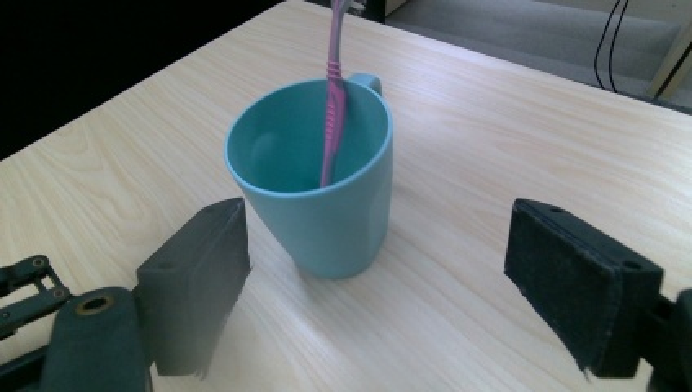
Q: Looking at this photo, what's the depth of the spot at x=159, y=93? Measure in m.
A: It's roughly 0.413 m from the lens.
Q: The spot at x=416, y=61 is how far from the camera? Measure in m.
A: Around 0.378 m.
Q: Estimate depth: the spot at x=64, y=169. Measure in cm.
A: It's roughly 35.2 cm from the lens.
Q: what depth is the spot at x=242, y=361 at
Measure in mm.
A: 210 mm, roughly.
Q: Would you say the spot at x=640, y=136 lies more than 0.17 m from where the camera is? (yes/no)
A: Yes.
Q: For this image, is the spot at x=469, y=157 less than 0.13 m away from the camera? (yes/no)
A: No.
